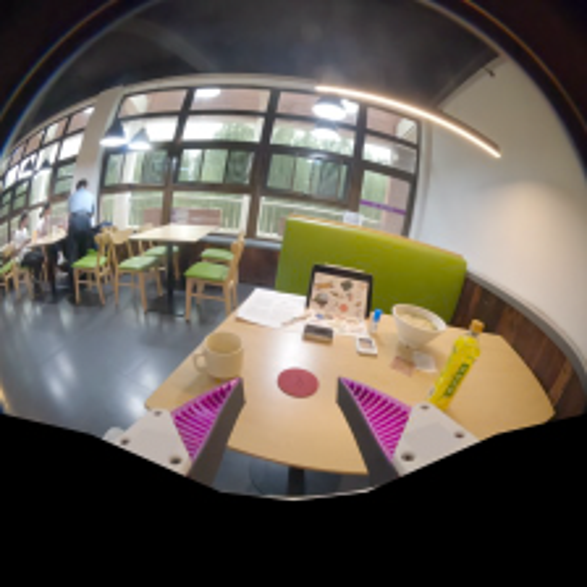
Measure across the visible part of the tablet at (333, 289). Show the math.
Physical span ≈ 24.8 cm
Edges: (309, 285), (370, 297)
Apparent span = √((370 - 309)² + (297 - 285)²) = 62 px
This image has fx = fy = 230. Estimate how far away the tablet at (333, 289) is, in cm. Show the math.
Distance from the camera = focal length · physical span / apparent span = 230 · 24.8 / 62 = 92.0 cm
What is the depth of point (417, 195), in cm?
261.9
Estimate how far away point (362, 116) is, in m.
2.375
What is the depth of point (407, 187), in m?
2.741
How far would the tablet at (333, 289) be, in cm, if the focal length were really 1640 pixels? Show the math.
Distance from the camera = focal length · physical span / apparent span = 1640 · 24.8 / 62 = 656.0 cm
